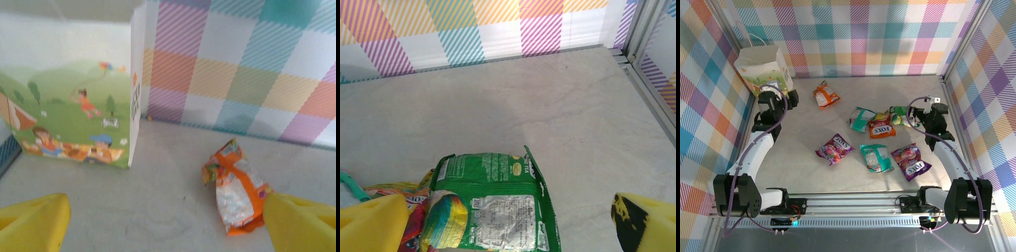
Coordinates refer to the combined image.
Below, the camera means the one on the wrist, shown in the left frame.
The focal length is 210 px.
Ignoring sideways offset, the orange packet seen at (239, 186) is ahead of the fingertips along the approach axis by 19.5 centimeters.
From the hand's current position, the orange packet seen at (239, 186) is to the right.
